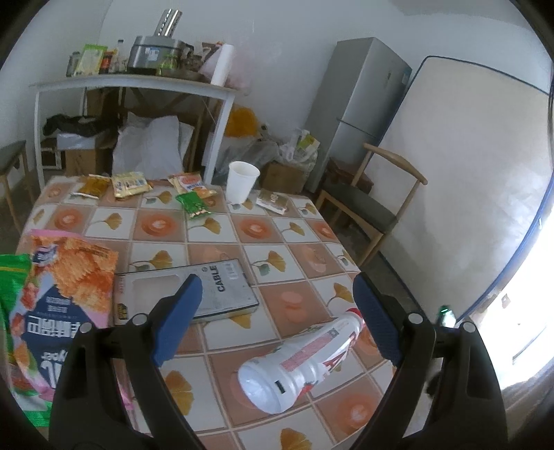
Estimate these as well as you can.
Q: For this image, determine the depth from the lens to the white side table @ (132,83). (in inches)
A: It's about 22.7 inches away.
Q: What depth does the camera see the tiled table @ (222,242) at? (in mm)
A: 372 millimetres.
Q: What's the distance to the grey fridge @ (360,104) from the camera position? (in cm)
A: Somewhere near 153.1 centimetres.
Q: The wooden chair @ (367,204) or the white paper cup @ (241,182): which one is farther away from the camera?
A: the wooden chair
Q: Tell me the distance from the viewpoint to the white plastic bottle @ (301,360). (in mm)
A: Approximately 171 millimetres.
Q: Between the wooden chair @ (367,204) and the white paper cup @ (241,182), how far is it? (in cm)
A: Approximately 82.5 centimetres.
